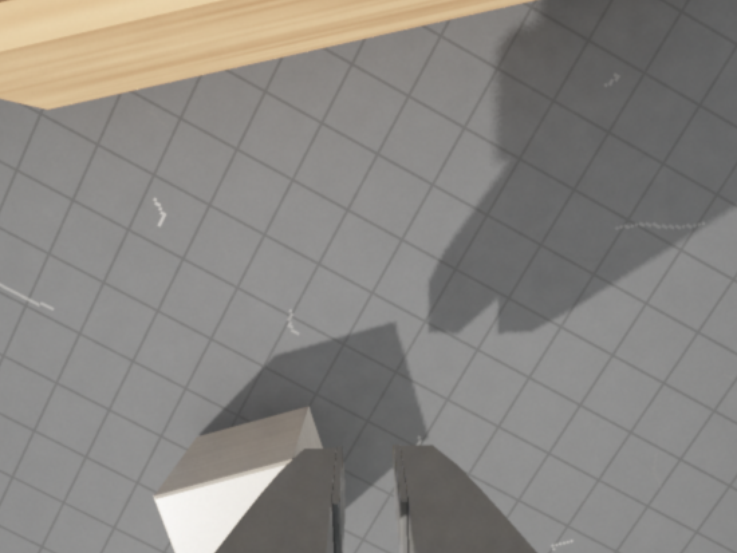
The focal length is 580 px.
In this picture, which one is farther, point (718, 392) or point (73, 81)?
point (718, 392)

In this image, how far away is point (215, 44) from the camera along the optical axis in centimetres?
11.8

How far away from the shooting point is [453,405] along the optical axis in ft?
0.498

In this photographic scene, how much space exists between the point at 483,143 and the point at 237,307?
73 mm

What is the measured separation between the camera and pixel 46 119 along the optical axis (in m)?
0.142

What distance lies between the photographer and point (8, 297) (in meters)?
0.149

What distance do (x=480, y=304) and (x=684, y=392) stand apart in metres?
0.058

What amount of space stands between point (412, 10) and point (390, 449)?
0.348 feet

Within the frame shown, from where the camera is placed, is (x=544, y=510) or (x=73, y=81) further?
(x=544, y=510)

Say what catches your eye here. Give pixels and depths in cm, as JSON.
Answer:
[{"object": "block", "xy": [227, 481], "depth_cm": 12.2}]

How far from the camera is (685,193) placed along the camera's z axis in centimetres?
14.2

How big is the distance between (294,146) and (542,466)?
0.105 meters

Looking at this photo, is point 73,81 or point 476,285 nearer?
point 73,81

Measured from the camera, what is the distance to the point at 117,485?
15.7cm

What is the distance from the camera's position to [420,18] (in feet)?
0.429

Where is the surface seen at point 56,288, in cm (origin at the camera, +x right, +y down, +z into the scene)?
(-8.0, 0.3, 14.9)

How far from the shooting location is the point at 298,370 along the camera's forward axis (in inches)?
5.95

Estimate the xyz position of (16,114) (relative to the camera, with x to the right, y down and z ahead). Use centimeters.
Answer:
(-8.6, -3.9, 14.2)
